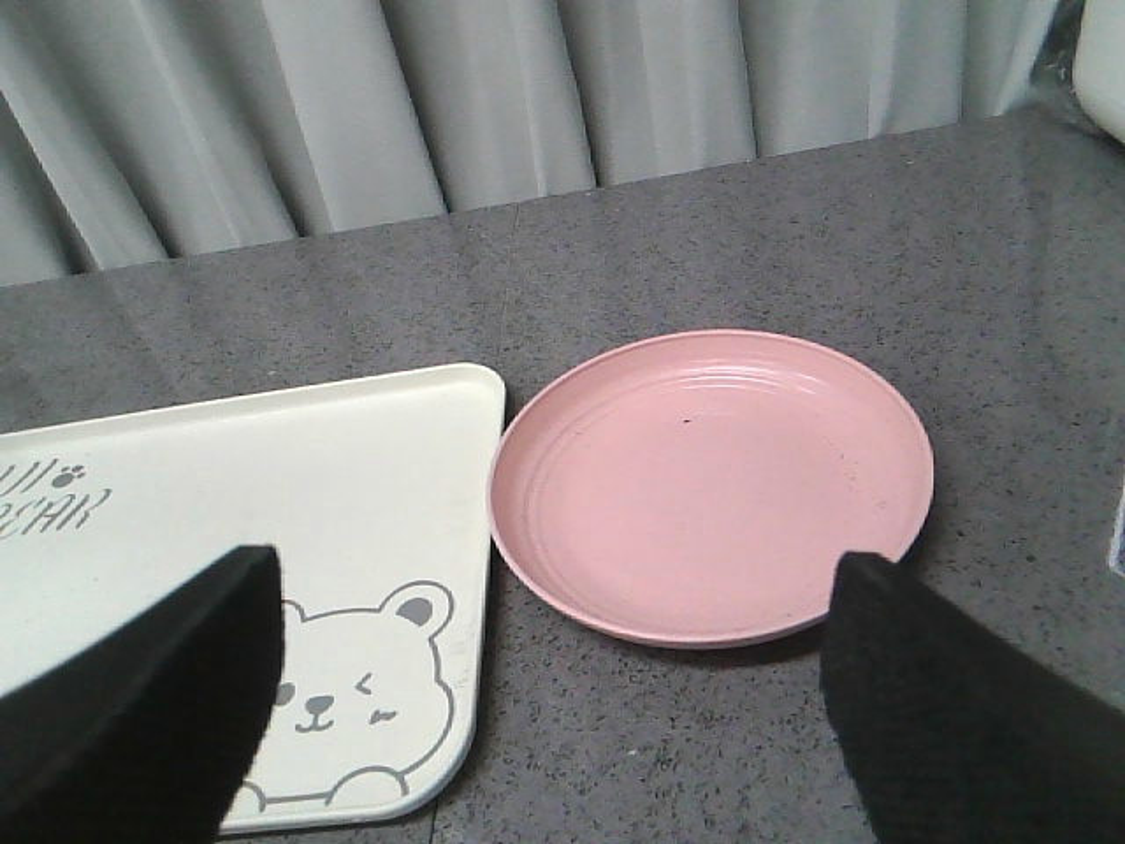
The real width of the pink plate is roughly eight inches.
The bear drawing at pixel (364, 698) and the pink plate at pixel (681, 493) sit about seven inches from each other.
